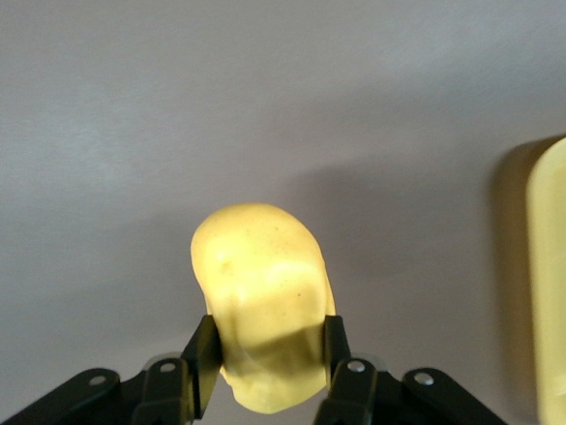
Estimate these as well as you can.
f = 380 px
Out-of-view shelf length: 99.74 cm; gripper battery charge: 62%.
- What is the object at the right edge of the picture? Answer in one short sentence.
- It is a pale yellow object with a rounded corner, only partly in view.
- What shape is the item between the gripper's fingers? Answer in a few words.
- Rounded, uneven oblong
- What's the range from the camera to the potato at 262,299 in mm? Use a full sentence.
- The distance between the lens and the potato at 262,299 is 150 mm.
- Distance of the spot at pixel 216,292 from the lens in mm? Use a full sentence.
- Seen from the camera, the spot at pixel 216,292 lies at a depth of 153 mm.
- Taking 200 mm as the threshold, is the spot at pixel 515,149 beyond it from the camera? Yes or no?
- yes
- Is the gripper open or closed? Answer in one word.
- Closed
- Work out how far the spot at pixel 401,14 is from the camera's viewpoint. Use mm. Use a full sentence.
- From the viewpoint of this photo, the spot at pixel 401,14 is 253 mm away.
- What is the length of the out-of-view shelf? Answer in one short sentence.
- The out-of-view shelf is 99.74 cm long.
